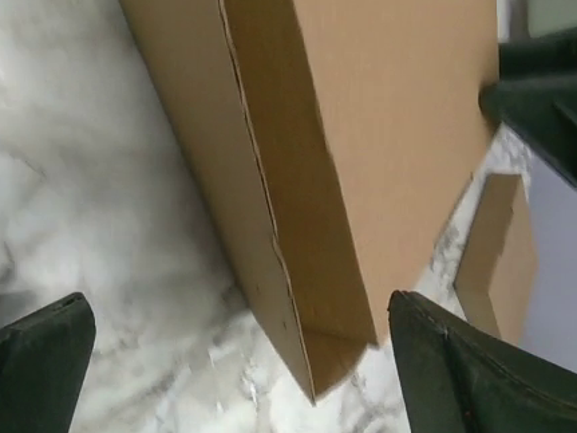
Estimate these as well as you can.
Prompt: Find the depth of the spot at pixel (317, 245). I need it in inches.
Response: The depth is 7.1 inches.

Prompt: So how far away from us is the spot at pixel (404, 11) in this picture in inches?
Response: Roughly 7.3 inches from the viewpoint.

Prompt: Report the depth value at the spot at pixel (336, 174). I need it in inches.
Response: 6.3 inches from the camera.

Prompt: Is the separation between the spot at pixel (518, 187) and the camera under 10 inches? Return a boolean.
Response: False

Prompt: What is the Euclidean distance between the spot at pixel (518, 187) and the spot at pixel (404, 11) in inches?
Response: It's about 15.1 inches.

